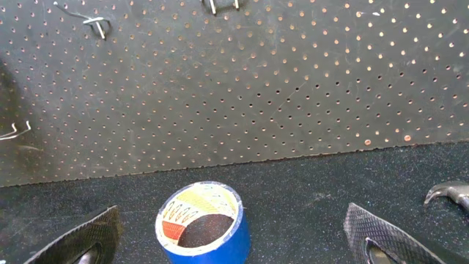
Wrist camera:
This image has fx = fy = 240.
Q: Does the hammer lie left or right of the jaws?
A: right
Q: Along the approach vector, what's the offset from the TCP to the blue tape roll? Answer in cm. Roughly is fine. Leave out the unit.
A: 6
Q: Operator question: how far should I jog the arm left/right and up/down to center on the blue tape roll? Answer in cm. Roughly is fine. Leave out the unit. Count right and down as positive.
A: (-1, +12)
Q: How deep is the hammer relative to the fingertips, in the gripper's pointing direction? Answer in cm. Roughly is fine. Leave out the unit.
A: 12
